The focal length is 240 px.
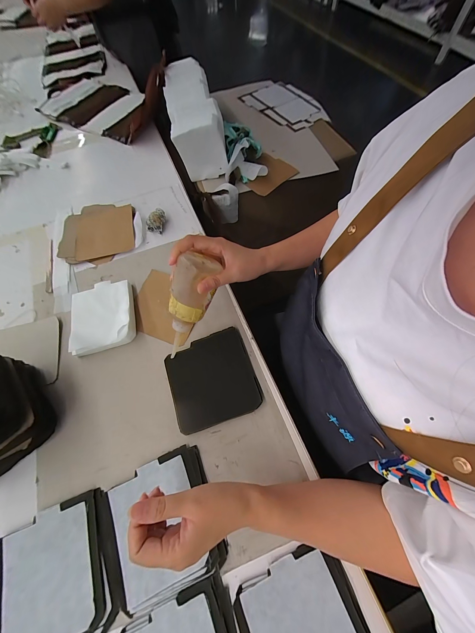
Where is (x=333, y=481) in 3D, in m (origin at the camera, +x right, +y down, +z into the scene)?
(0.126, 0.216, 0.311)

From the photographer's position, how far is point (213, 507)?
0.243 metres

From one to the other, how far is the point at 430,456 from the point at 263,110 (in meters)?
1.003

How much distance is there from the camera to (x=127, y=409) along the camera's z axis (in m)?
0.383

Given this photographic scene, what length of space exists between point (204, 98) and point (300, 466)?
2.574 feet

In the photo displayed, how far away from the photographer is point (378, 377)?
22.9 cm

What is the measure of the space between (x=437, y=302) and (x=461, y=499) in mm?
144

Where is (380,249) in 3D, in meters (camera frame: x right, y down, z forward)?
(0.140, -0.065, 0.232)

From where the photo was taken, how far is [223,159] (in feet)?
1.945

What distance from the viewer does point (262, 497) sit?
262 mm

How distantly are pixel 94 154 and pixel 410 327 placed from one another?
0.857m

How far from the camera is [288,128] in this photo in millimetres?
735

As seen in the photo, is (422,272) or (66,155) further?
(66,155)

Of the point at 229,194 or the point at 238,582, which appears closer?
the point at 238,582

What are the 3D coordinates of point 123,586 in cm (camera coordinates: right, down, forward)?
(-13.8, 32.6, 28.8)

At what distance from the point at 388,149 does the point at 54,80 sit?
1.181 meters

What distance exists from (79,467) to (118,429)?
6.8 cm

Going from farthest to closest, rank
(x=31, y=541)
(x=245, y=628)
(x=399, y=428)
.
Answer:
1. (x=31, y=541)
2. (x=245, y=628)
3. (x=399, y=428)

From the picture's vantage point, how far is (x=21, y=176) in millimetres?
636

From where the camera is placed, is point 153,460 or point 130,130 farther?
point 130,130

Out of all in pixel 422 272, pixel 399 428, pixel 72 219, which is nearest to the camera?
pixel 422 272

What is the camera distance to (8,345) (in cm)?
42.8

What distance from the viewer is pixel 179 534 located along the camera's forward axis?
0.229m
